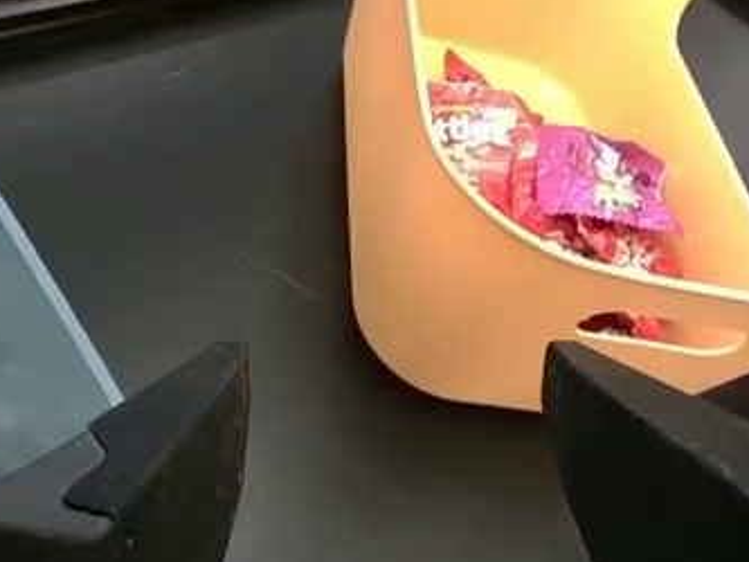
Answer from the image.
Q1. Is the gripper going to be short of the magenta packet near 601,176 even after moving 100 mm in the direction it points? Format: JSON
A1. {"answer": true}

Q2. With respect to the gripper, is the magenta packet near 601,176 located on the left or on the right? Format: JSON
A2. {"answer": "right"}

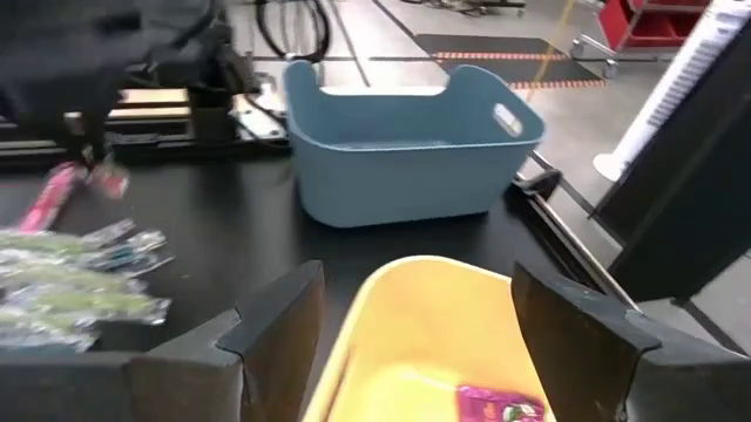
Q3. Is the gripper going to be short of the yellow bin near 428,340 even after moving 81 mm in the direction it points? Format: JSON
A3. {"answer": true}

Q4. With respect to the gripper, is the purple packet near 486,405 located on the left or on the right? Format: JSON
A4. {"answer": "right"}

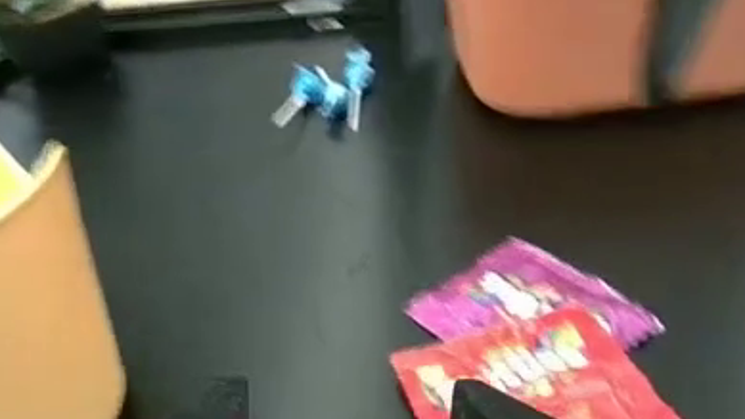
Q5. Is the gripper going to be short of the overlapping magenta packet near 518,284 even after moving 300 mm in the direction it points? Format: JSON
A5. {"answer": false}

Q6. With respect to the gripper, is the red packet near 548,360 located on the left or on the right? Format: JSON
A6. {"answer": "right"}

